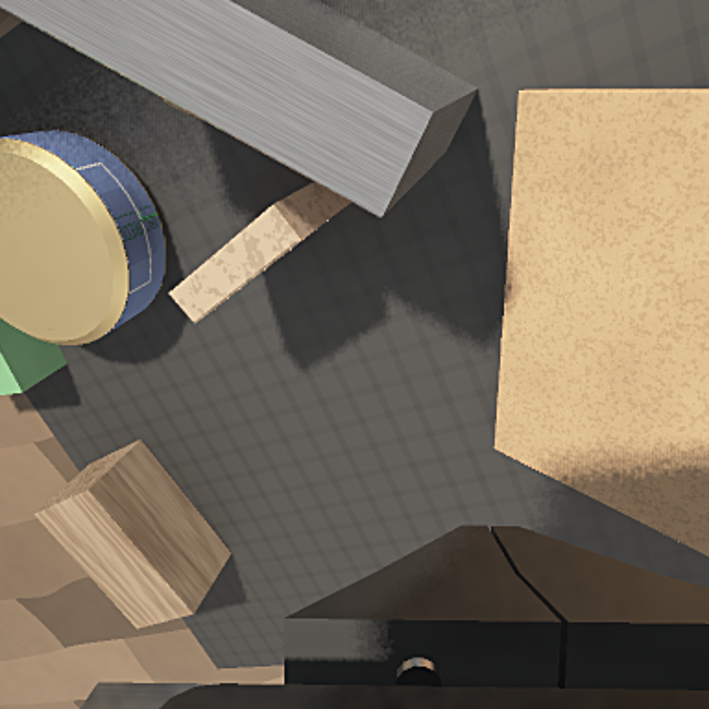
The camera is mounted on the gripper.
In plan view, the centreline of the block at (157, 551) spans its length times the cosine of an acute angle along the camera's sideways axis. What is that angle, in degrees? 57
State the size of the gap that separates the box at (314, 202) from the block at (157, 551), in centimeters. 13
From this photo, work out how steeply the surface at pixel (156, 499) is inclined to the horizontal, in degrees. 90
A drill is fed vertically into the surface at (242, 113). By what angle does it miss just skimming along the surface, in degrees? 90
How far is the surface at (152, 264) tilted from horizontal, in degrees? 90
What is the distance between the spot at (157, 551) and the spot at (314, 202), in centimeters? 20
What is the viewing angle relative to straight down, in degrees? 31
